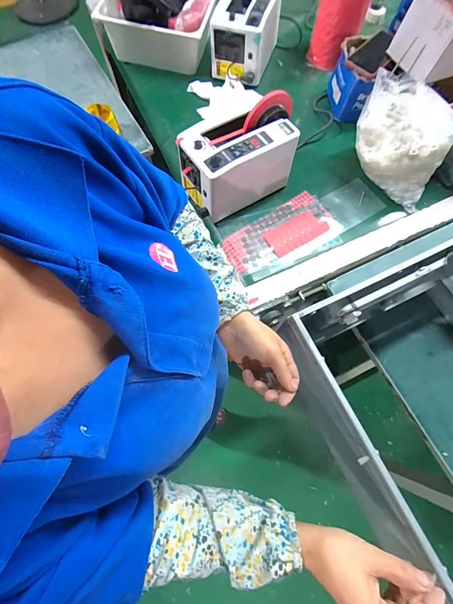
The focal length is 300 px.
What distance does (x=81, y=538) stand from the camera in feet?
0.784

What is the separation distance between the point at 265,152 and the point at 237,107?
389mm

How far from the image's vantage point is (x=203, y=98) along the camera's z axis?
31.81 inches

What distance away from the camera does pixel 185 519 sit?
33.6 cm

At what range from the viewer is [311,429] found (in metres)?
1.189

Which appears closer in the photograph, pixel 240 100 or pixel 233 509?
pixel 233 509

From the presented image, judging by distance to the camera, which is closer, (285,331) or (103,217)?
(103,217)

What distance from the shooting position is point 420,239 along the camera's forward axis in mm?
657

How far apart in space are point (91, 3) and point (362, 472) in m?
1.497

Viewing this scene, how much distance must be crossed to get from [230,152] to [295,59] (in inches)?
23.49

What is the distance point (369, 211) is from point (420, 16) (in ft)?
1.177

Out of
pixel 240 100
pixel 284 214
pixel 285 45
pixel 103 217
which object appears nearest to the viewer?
pixel 103 217

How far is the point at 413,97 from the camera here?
1.926ft

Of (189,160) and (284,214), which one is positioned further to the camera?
(284,214)

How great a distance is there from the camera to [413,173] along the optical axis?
60.2 cm

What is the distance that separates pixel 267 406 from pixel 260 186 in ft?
3.057

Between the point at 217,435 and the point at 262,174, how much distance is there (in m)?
1.045

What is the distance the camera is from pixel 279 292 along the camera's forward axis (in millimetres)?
601

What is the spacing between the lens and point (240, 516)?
344 mm

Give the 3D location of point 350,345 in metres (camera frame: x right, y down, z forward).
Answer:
(0.500, 0.169, 1.223)

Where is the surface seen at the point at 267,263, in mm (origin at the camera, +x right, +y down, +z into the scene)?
(88, -84, 631)

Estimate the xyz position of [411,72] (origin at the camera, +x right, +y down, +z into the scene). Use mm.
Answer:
(394, -490, 605)

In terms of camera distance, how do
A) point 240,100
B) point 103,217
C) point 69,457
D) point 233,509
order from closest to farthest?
point 69,457 < point 103,217 < point 233,509 < point 240,100
